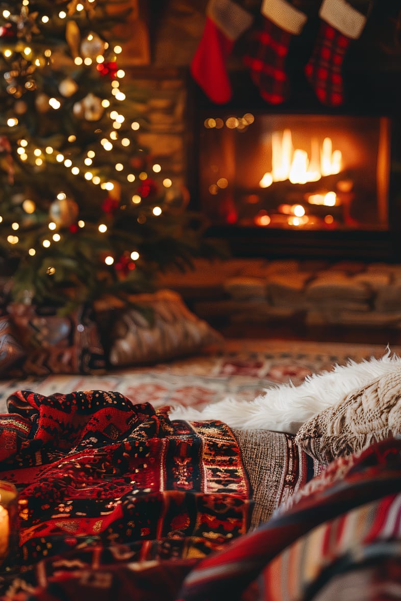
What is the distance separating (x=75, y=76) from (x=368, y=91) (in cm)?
155

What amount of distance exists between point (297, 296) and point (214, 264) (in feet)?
1.72

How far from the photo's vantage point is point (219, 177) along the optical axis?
13.0 feet

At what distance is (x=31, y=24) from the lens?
2645 millimetres

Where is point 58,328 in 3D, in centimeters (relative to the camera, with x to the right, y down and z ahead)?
(-56, 11, 289)

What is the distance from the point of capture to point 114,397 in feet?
5.25

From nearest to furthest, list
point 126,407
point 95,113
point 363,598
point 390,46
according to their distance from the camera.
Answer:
point 363,598 → point 126,407 → point 95,113 → point 390,46

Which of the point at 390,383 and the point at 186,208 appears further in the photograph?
the point at 186,208

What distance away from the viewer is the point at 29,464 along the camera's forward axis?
145 centimetres

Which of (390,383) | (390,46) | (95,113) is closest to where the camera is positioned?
(390,383)

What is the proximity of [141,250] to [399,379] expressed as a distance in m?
1.95

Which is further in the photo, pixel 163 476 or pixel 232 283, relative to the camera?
pixel 232 283

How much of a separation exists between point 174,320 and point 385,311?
115 centimetres

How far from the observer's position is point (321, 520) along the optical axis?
2.67 ft

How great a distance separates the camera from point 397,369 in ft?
4.59

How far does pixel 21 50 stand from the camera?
8.74ft

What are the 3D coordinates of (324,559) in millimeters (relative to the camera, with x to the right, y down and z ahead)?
(120, 251, 716)

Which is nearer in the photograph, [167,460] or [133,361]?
[167,460]

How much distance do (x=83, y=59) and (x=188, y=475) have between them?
199 centimetres

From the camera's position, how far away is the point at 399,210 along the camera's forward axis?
3696 millimetres

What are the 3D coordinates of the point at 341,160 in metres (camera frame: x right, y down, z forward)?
(0.74, -0.74, 3.86)

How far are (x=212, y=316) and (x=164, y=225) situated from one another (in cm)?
72

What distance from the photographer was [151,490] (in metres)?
1.31
